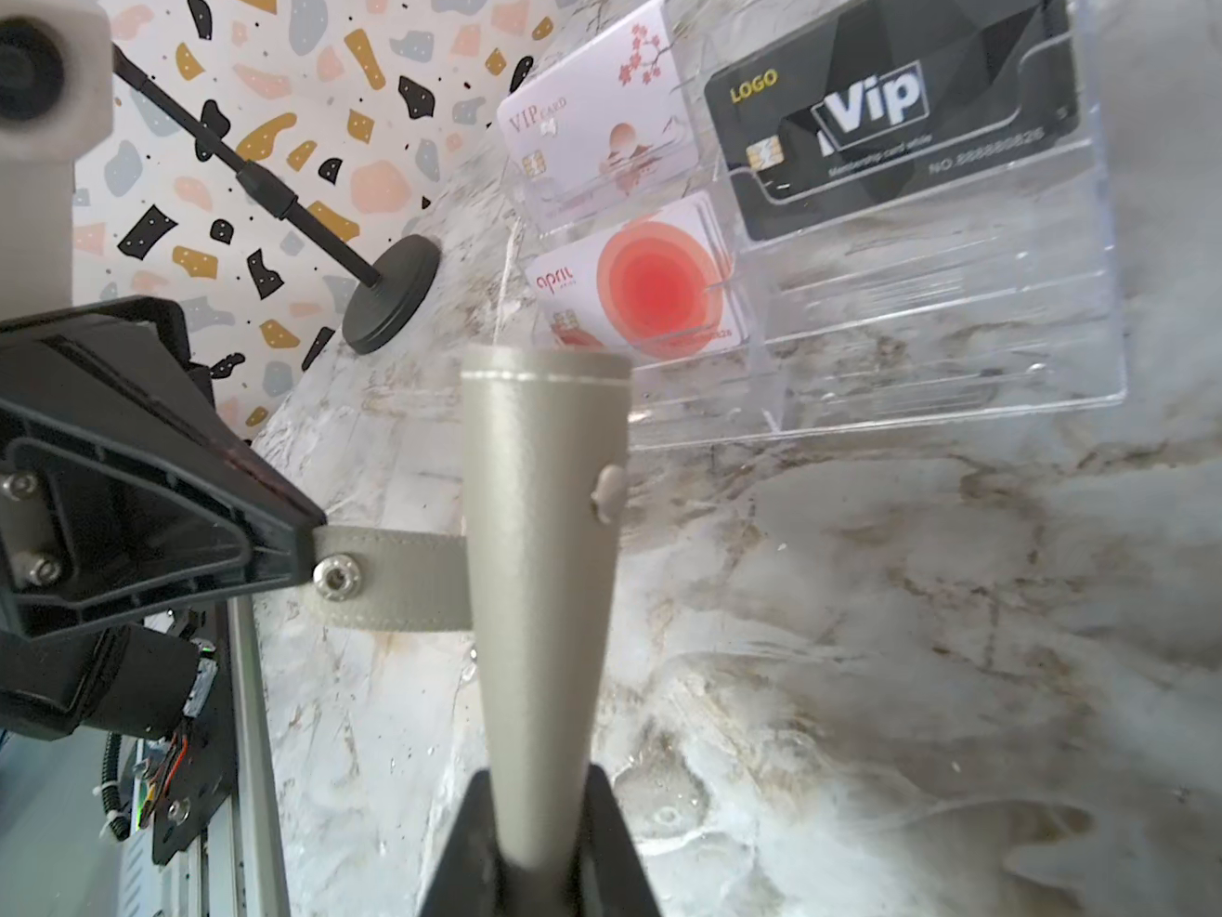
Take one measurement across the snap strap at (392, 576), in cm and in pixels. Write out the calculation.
Real span ≈ 2.2 cm
Opposite edges: (390, 633), (394, 531)
Apparent span = √((394 - 390)² + (633 - 531)²) = 102 px
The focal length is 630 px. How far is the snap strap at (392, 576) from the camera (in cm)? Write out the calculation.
Depth = focal length · real span / apparent span = 630 · 2.2 / 102 = 13.6 cm
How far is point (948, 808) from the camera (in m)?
0.159
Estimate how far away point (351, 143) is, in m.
0.635
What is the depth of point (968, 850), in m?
0.153
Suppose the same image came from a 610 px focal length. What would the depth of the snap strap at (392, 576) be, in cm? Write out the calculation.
Depth = focal length · real span / apparent span = 610 · 2.2 / 102 = 13.2 cm
